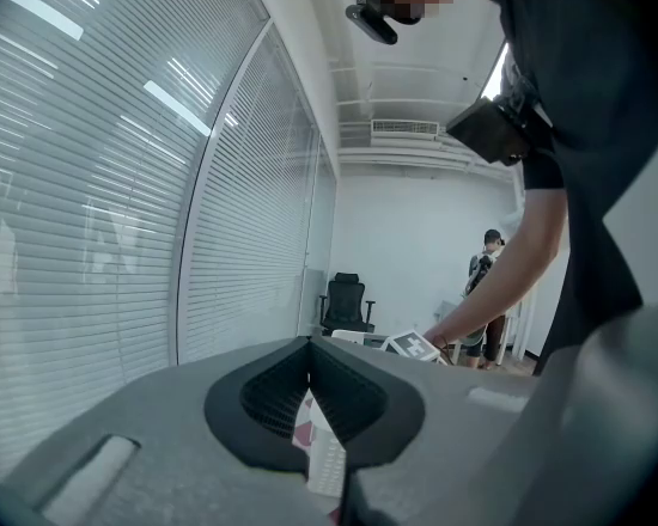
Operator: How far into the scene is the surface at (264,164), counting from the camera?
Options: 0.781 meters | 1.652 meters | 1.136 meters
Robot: 0.781 meters
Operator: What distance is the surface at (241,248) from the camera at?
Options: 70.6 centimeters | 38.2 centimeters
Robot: 70.6 centimeters
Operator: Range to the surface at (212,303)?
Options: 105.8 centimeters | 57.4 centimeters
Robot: 57.4 centimeters
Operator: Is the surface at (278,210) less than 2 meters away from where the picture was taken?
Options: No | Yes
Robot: Yes
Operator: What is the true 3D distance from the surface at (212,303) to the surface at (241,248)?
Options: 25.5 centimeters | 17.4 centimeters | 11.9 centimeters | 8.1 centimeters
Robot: 25.5 centimeters
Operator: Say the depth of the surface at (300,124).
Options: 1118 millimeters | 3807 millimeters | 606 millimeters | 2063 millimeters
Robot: 1118 millimeters
